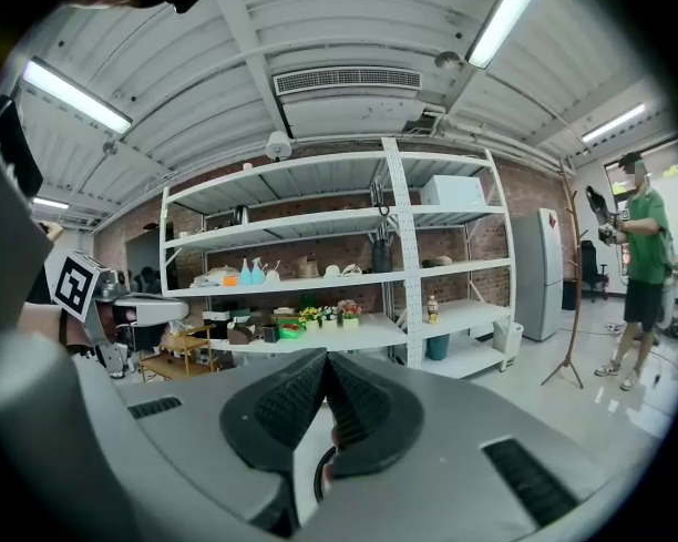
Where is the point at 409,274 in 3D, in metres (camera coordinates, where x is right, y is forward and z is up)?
(0.448, 1.031, -0.021)

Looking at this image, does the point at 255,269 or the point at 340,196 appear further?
the point at 340,196

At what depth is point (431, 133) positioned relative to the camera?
1449 mm

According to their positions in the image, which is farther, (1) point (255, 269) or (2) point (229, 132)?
(2) point (229, 132)

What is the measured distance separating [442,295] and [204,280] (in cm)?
246.6

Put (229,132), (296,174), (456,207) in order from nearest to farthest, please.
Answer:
(456,207)
(296,174)
(229,132)

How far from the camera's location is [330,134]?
5.045 ft

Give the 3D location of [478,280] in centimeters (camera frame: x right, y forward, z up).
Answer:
(168.5, 172.3, -12.0)

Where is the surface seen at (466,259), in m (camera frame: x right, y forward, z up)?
(1.453, 1.662, 0.124)

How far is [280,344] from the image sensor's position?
1.074 meters

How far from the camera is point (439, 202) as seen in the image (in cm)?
109.0

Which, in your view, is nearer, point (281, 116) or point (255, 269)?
point (255, 269)

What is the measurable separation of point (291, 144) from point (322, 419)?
2.607 metres

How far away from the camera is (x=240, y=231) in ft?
3.340

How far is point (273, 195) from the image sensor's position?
58.61 inches

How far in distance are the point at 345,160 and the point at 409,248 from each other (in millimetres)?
733

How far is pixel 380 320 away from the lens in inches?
55.01

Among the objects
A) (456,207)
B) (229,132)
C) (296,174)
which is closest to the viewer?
(456,207)

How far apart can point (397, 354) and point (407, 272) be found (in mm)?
1016

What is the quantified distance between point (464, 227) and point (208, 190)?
2560 millimetres

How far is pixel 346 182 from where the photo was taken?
1.433 meters

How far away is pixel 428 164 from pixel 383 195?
570 mm

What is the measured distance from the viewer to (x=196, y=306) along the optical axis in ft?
5.383
